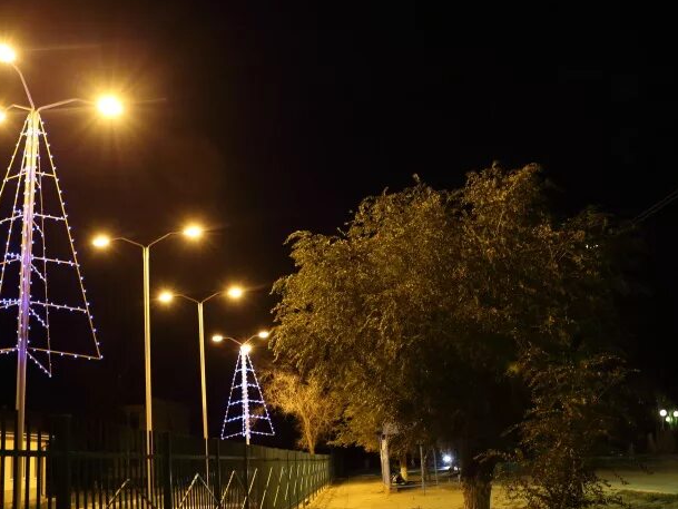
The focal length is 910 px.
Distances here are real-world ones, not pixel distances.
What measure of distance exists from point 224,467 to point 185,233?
402 inches

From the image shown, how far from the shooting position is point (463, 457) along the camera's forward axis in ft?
54.8

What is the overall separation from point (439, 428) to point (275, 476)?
220 inches

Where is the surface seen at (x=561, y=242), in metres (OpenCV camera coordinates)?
(3.82, -0.21, 15.55)

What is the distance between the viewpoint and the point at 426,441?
55.2 feet

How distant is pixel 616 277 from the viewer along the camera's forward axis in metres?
17.0

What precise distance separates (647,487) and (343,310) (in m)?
16.3

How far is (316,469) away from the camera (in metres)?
38.1

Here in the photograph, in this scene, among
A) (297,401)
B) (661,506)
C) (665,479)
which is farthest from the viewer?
(297,401)

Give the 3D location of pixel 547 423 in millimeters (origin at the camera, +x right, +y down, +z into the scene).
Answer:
(2118, 1723, 9202)

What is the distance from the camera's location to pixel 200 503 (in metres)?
11.7

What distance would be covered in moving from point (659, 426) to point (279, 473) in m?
58.2

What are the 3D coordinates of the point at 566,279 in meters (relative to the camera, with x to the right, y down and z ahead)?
(3.93, 0.43, 15.69)

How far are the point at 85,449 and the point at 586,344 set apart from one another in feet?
37.0

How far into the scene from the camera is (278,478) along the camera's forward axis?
835 inches

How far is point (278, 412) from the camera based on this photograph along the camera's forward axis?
56924mm

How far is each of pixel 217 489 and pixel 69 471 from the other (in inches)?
250

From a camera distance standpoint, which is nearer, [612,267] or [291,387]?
[612,267]

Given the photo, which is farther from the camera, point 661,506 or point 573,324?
point 661,506

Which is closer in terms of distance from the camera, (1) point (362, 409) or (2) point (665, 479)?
(1) point (362, 409)

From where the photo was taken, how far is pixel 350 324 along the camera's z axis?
51.2ft

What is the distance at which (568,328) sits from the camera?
15.1 metres

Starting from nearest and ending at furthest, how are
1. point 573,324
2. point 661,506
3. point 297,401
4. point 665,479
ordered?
point 573,324
point 661,506
point 665,479
point 297,401
